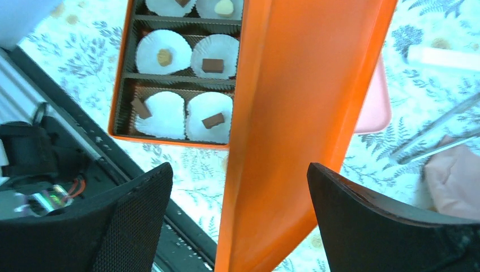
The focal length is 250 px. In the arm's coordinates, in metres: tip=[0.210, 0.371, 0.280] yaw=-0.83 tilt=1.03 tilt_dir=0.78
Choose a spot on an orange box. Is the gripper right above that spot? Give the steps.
Orange box: at (118, 85)
Going straight down, the gripper lands at: (251, 173)
Error right in the picture ≈ -0.215 m
Error up in the picture ≈ 0.143 m
Picture right, in the arm's axes = (cos(yaw), sin(yaw)) = (cos(-0.83), sin(-0.83)) = (0.675, -0.738)
Picture up, in the arm's axes = (-sin(yaw), cos(yaw)) = (0.738, 0.675)
Move = error right * picture right + error up * picture up = -0.215 * (0.675, -0.738) + 0.143 * (0.738, 0.675) = (-0.040, 0.255) m
New position = tip + move = (0.210, 0.371) + (-0.040, 0.255) = (0.170, 0.626) m
Length of the move = sqrt((-0.040)^2 + 0.255^2) = 0.258 m
Lined up (within 0.02 m)? 0.258 >= 0.02, so no
